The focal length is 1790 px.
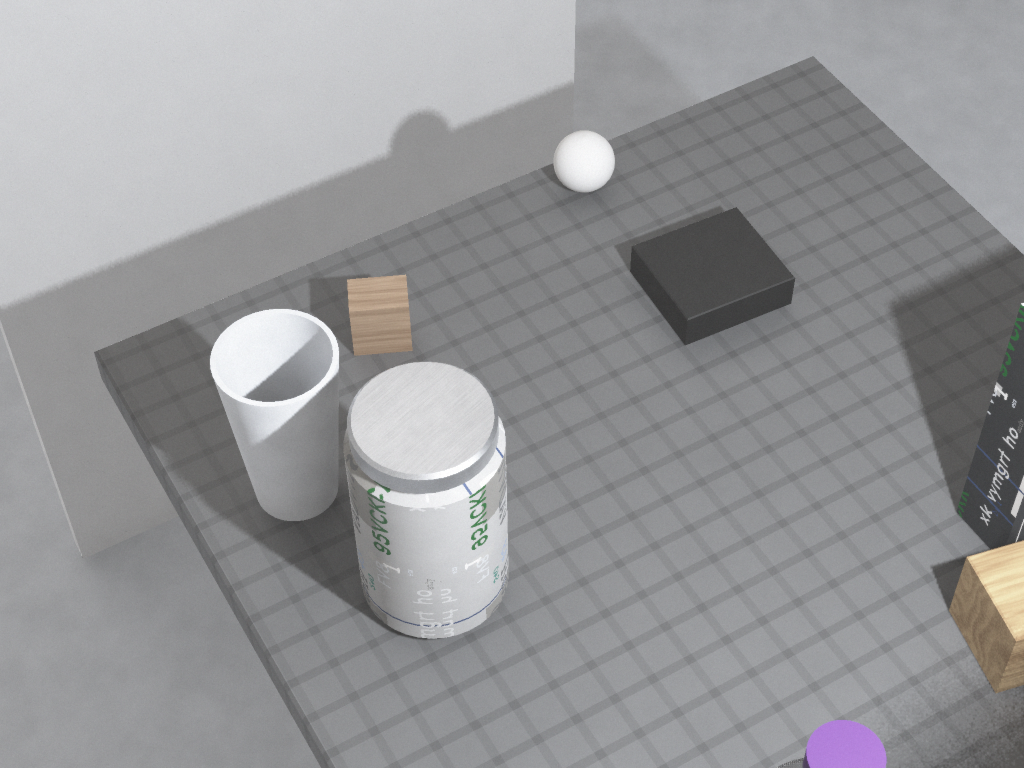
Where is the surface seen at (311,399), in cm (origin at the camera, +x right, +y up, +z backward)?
(-10.3, -0.8, -91.6)

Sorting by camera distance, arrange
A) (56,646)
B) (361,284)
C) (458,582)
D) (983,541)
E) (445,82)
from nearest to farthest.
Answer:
(458,582) → (983,541) → (361,284) → (445,82) → (56,646)

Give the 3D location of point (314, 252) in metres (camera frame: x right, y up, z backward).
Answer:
(-0.180, 0.120, -1.629)

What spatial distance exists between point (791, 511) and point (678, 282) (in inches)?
6.48

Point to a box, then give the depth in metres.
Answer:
[711,275], 1.086 metres

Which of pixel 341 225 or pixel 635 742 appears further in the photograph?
pixel 341 225

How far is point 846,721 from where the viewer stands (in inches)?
26.91

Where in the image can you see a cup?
[289,429]

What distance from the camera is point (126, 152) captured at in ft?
4.70

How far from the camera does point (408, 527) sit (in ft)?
2.85

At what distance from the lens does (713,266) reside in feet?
3.58

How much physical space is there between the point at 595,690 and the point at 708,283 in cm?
27.7

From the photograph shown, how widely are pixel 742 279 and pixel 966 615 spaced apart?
255 mm

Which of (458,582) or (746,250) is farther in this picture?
(746,250)

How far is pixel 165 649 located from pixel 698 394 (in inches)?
31.83

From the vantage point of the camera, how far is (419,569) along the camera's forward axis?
0.90m

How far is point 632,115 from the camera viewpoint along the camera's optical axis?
2.16m

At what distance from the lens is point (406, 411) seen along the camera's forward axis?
34.14 inches

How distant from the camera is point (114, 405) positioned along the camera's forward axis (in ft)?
5.35
